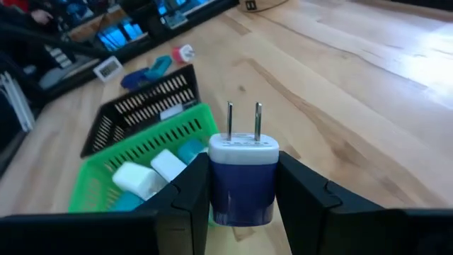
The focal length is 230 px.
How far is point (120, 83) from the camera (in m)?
0.496
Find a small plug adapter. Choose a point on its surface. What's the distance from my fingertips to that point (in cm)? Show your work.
Where the fingertips would meet: at (247, 165), depth ~ 10.9 cm
Small plug adapter: at (243, 166), depth ~ 8.9 cm
Ahead = object depth - fingertip depth = 8.9 - 10.9 = -2.0 cm
Right of the fingertips ~ -0.4 cm
Down from the fingertips ~ -0.3 cm
Distance = sqrt(ahead**2 + right**2 + down**2) = sqrt((-2.0)**2 + (-0.4)**2 + (-0.3)**2) = 2.1 cm
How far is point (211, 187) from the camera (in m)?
0.094
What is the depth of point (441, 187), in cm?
16.4
